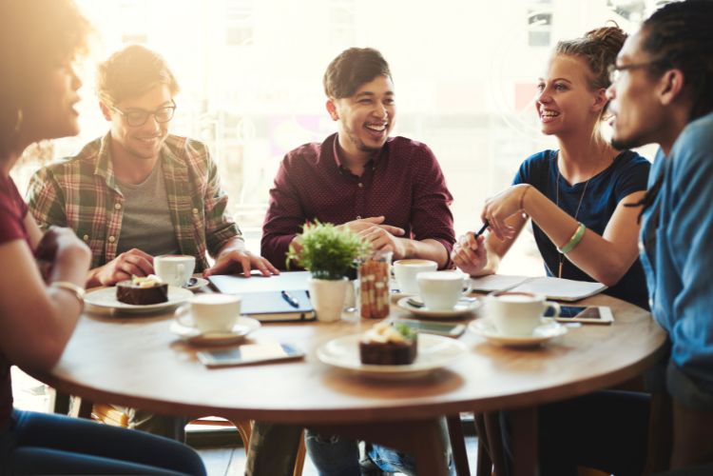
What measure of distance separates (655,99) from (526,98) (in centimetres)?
153

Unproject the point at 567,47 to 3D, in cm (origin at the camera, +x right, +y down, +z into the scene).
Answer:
(64, -58, 218)

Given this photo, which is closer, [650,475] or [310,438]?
[650,475]

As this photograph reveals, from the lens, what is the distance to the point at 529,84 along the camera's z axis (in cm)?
296

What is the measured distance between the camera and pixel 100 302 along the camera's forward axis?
5.10ft

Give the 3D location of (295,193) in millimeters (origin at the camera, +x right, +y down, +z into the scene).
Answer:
(-209, -151, 2457)

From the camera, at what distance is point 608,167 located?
213 centimetres

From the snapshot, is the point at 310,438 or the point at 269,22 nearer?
the point at 310,438

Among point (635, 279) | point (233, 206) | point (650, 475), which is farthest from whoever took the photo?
point (233, 206)

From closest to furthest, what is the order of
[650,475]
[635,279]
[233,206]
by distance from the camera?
1. [650,475]
2. [635,279]
3. [233,206]

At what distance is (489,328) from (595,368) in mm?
242

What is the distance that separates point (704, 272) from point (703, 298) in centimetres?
4

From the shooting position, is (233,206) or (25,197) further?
(233,206)

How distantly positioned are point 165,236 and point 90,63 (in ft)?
2.89

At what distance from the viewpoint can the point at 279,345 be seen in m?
1.27

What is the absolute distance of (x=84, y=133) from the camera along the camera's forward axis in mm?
2717

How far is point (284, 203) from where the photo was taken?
2424 millimetres

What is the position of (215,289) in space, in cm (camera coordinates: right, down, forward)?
(-35, 13, 180)

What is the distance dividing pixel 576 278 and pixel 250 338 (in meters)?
1.18

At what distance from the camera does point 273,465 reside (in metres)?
1.66

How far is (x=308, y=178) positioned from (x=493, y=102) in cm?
95

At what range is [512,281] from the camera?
6.22 ft

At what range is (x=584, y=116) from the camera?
2154 mm
